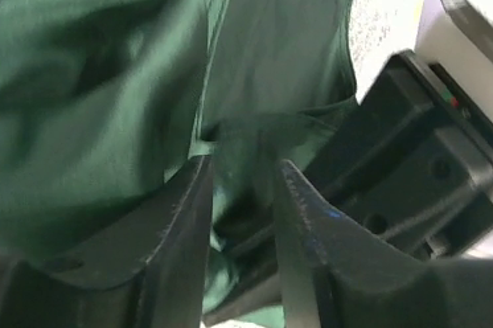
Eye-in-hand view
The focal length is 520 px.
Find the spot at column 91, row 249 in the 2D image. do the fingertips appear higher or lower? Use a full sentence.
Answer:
In the 2D image, the fingertips appear higher than the spot at column 91, row 249.
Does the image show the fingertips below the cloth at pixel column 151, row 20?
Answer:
Yes.
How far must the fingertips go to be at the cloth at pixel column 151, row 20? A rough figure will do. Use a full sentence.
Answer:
From the fingertips, the distance to the cloth at pixel column 151, row 20 comes to 52 millimetres.
